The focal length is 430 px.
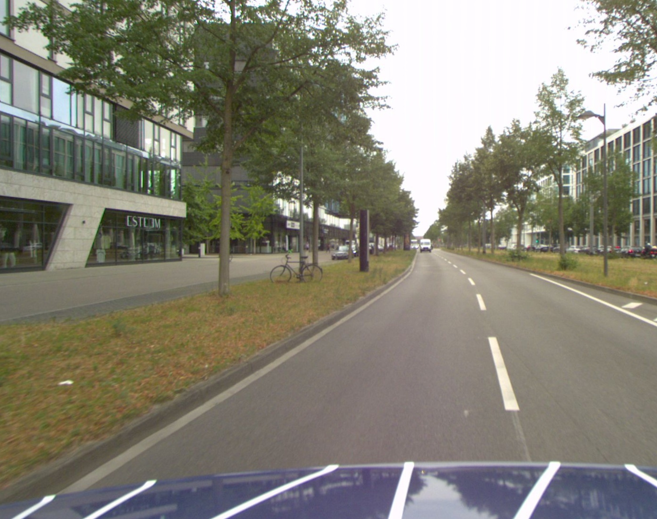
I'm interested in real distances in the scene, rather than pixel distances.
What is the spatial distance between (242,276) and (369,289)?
11334mm

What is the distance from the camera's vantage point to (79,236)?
84.4 ft

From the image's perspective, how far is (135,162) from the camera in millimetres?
30734

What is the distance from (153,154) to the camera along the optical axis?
105 feet

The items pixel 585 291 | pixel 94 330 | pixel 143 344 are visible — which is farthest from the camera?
pixel 585 291

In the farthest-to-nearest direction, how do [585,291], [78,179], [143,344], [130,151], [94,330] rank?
1. [130,151]
2. [78,179]
3. [585,291]
4. [94,330]
5. [143,344]

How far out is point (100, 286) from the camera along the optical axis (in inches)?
696

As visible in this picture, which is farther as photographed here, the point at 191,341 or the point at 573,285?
the point at 573,285

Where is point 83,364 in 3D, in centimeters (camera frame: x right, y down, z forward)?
(-296, 131, 617)

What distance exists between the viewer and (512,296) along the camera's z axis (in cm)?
1191

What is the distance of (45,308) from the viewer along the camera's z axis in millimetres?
12844

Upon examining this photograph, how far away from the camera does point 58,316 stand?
11.4 m

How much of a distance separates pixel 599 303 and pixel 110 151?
27447 mm

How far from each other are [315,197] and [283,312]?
7.93m

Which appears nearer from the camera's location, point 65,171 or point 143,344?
point 143,344

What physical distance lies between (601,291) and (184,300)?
39.3 ft

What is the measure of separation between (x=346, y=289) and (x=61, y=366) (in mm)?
8600

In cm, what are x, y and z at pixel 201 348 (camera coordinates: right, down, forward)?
(-174, 129, 677)

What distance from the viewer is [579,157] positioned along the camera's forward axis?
18.7 meters

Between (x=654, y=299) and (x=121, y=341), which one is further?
(x=654, y=299)

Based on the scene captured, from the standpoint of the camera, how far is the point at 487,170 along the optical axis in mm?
29836

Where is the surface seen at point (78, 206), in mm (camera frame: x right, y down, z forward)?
(-12671, -2856, 25624)

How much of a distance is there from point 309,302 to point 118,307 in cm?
499
